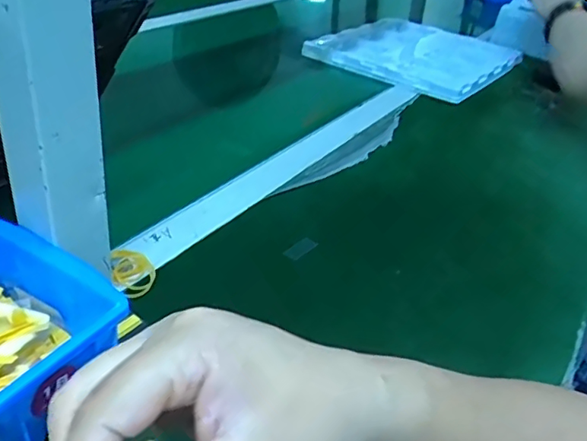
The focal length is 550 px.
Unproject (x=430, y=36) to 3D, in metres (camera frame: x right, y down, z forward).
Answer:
(0.280, -0.374, 1.115)

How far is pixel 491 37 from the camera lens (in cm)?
106.6

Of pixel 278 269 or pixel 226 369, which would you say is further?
pixel 278 269

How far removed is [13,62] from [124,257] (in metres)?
0.184

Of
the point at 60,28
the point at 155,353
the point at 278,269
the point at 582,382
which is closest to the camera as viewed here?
the point at 155,353

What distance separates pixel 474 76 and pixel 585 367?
0.951 metres

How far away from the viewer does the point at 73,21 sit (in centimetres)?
27.7

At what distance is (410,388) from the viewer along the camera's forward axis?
20.8 centimetres

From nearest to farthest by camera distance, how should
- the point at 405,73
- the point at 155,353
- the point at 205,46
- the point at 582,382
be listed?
the point at 155,353, the point at 405,73, the point at 582,382, the point at 205,46

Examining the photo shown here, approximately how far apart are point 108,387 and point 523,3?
1.052 meters

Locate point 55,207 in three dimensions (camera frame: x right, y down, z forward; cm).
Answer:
(-13.9, -0.8, 31.9)

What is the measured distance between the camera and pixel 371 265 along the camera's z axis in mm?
478

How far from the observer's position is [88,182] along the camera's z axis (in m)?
0.336

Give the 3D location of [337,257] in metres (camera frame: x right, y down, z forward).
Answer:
(0.039, 0.033, 0.482)

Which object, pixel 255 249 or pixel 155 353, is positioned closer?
pixel 155 353

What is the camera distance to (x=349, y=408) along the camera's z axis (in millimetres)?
187

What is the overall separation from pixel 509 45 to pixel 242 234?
0.789 metres

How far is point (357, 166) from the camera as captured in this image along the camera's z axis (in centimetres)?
61.9

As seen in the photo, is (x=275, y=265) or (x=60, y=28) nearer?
(x=60, y=28)

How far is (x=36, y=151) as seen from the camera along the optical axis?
0.299 m

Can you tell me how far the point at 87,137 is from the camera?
31.8 centimetres

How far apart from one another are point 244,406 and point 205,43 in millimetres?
1581

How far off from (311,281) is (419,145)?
0.273 metres
